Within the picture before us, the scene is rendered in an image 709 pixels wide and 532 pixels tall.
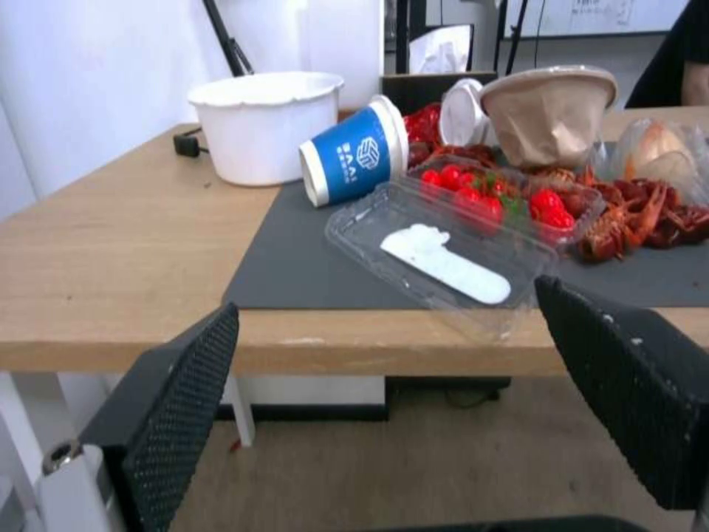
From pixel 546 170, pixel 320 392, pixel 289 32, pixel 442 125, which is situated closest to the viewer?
pixel 546 170

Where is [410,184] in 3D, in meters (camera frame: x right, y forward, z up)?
(0.058, 0.385, 0.070)

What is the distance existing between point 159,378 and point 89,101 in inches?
38.21

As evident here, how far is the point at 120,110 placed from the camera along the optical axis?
0.813 m

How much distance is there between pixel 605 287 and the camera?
0.276 metres

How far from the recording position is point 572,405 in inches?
45.59

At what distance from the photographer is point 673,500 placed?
70mm

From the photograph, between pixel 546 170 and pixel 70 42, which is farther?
pixel 70 42

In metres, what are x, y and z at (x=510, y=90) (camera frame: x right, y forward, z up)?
(0.160, 0.372, 0.141)

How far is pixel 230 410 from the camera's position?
113.0 centimetres

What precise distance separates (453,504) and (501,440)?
240 millimetres

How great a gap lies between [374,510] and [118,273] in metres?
0.805

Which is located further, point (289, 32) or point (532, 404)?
point (532, 404)

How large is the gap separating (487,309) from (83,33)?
93.0cm

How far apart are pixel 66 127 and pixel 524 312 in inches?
40.23

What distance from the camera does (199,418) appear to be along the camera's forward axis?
91 millimetres

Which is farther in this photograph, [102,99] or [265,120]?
[102,99]

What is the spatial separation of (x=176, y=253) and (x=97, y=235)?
11.6cm

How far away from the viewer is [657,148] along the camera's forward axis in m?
0.388

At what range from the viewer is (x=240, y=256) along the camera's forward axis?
0.342m

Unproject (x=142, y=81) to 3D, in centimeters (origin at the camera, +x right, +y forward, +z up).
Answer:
(-47.6, 78.9, 31.8)

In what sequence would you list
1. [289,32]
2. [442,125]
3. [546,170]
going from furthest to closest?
[289,32], [442,125], [546,170]

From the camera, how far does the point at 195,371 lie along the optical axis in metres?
0.089
